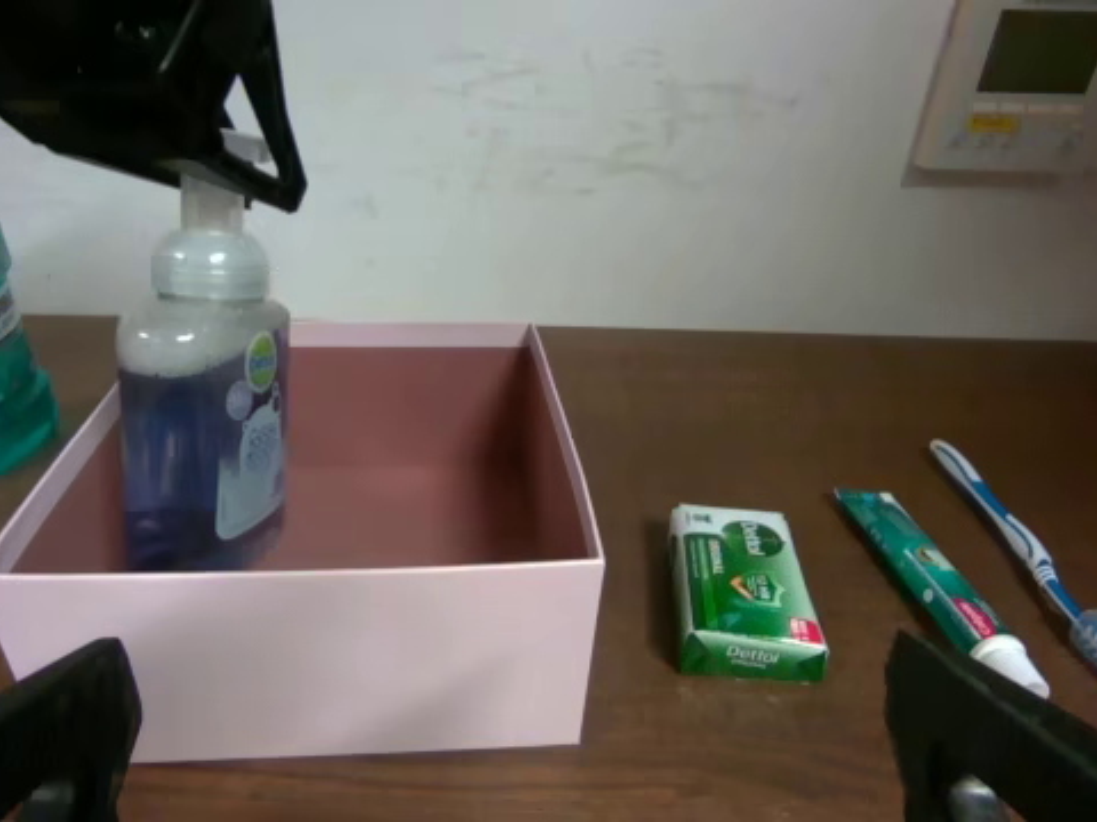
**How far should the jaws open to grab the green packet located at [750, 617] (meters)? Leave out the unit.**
0.06

